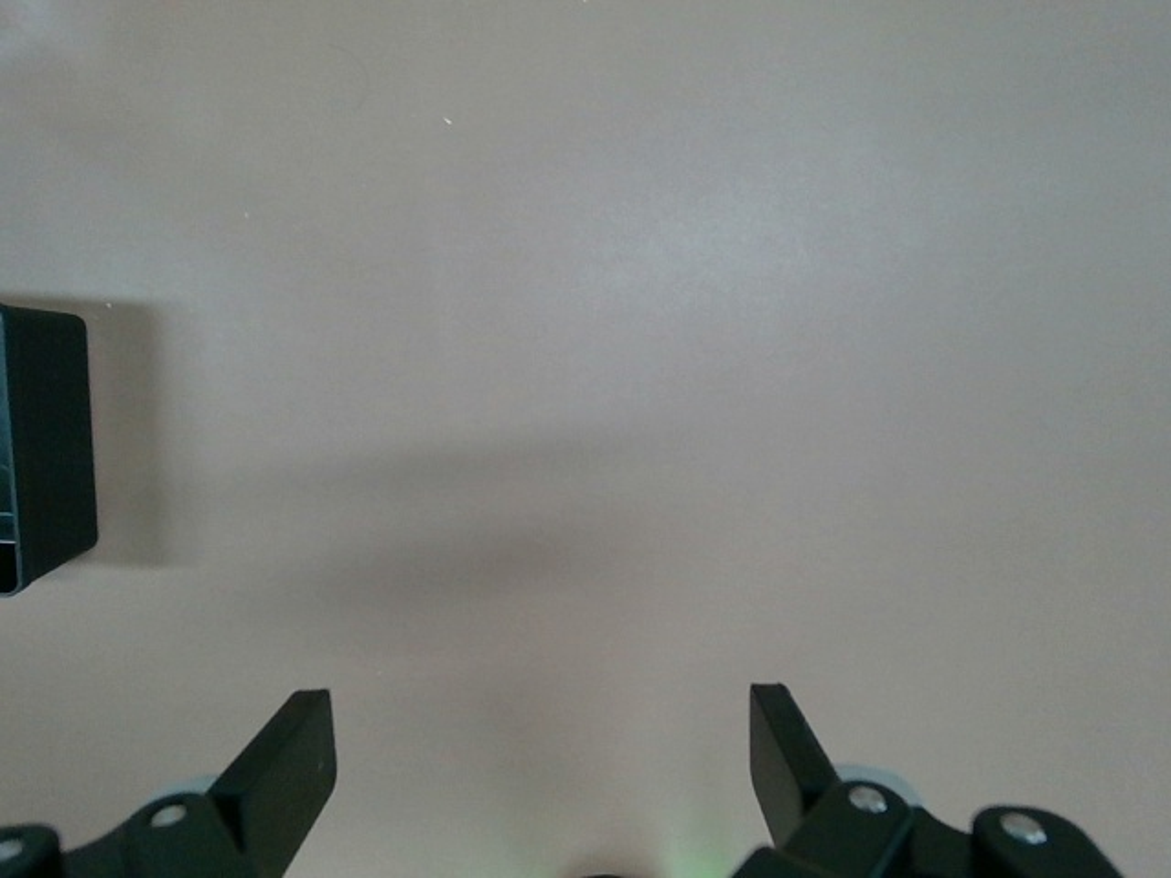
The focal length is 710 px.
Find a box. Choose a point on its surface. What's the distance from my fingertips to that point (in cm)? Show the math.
Where the fingertips would meet: at (543, 699), depth ≈ 16.4 cm
Box: at (39, 449), depth ≈ 58.1 cm
Forward = object depth - fingertip depth = 58.1 - 16.4 = 41.7 cm
Right of the fingertips ≈ -44.6 cm
Down from the fingertips ≈ -5.4 cm
Distance = √(forward² + right² + down²) = √(41.7² + (-44.6)² + (-5.4)²) = 61.3 cm
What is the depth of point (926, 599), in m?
0.653
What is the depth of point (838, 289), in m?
0.613
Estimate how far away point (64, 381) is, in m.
0.610
